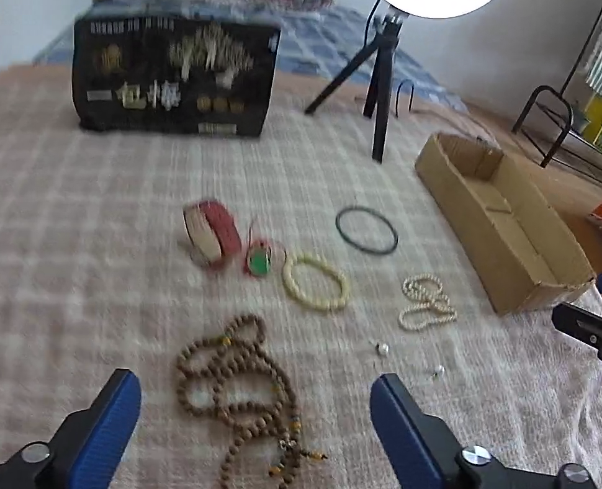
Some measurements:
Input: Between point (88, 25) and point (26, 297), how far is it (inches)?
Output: 11.8 inches
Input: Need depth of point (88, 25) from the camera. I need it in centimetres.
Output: 32.5 centimetres
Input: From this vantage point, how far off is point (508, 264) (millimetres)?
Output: 359 millimetres
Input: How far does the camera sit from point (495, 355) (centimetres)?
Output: 33.9 centimetres
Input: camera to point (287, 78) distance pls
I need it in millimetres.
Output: 639 millimetres
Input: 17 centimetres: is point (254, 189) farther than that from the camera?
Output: yep
